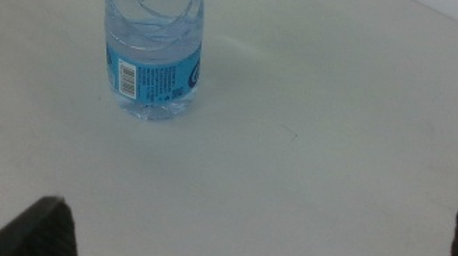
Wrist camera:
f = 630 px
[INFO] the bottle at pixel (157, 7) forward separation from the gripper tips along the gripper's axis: 0.269 meters
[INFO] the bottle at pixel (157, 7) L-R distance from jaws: 0.053 meters to the left
